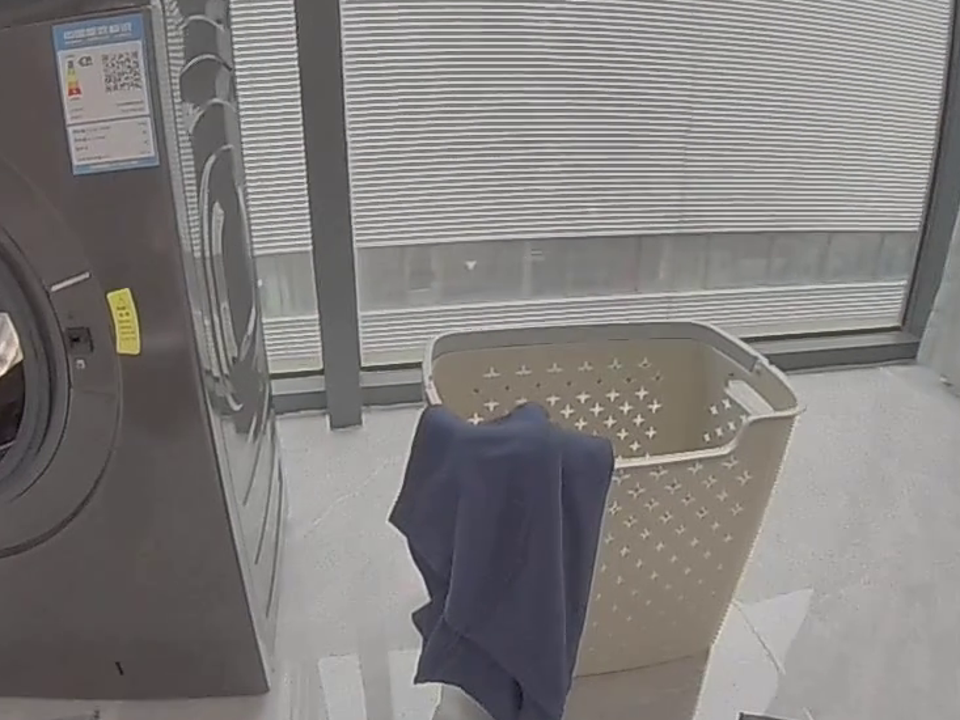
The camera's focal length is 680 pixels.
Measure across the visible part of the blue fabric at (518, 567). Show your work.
Actual size ≈ 17.5 cm
Edge pixels: (409, 547), (591, 581)
Size in pixels = √((591 − 409)² + (581 − 547)²) = 185 px
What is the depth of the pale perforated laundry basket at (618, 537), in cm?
82.5
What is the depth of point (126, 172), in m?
0.467
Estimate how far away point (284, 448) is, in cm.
124.8
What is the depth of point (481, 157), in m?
1.274
